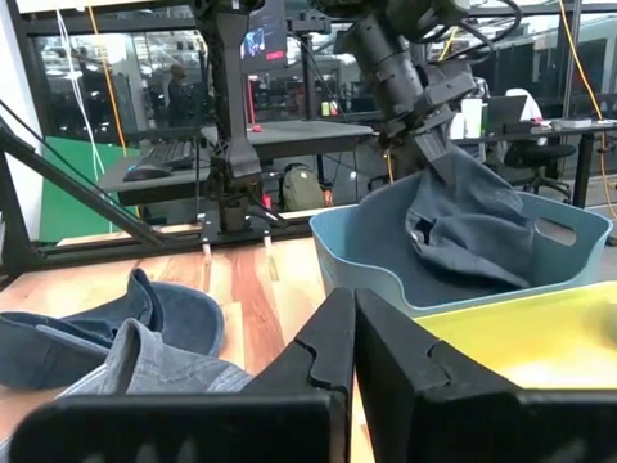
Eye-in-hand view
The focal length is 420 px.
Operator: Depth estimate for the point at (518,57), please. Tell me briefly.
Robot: Roughly 3.543 m.
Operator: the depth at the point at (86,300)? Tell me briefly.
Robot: Roughly 0.592 m.
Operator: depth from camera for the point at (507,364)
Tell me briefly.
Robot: Roughly 0.379 m.
